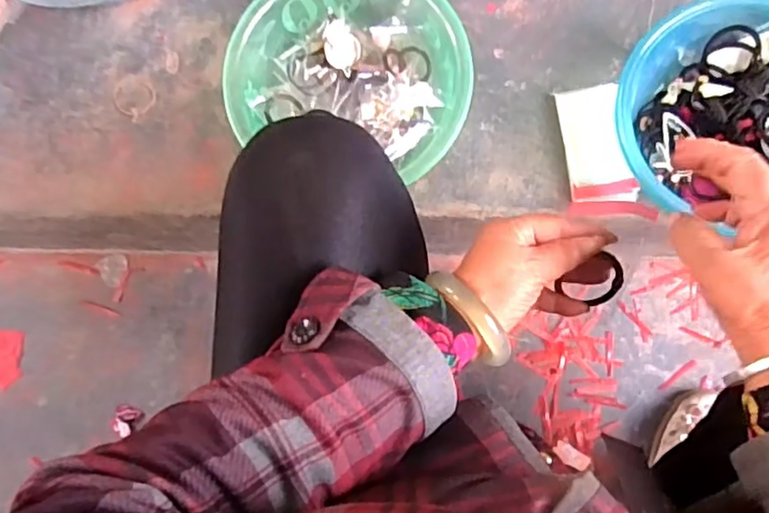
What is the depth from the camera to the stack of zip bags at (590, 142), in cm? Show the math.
Edges: (586, 88), (607, 202)
Physical size parallel to the image plane ≈ 12.0 cm
Size in the image = √((607 - 586)² + (202 - 88)²) = 116 px
Focal length ≈ 610 px
Depth = focal length × physical size / size in the image = 610 × 12.0 / 116 = 63.1 cm
